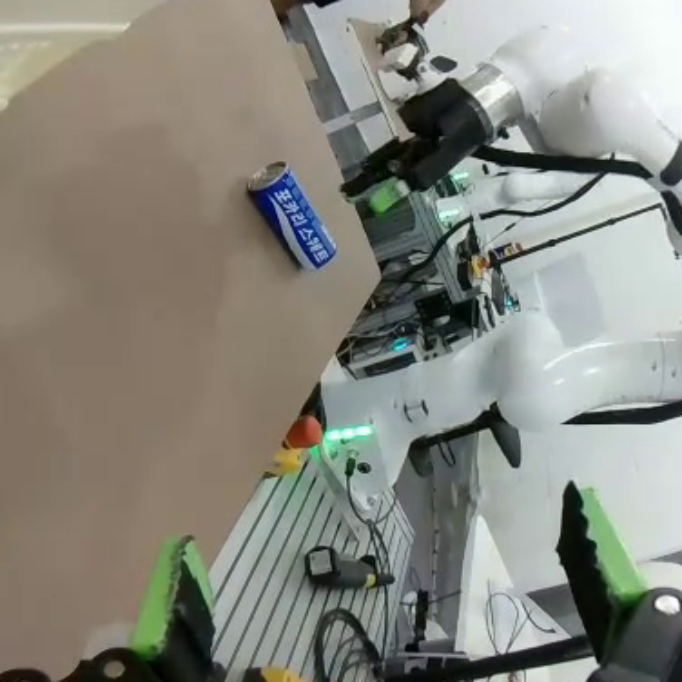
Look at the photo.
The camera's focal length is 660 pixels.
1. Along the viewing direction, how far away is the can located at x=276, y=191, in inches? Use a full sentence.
Judging by eye, the can located at x=276, y=191 is 28.3 inches from the camera.
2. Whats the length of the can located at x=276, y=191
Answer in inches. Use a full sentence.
At full length, the can located at x=276, y=191 measures close to 5.6 inches.
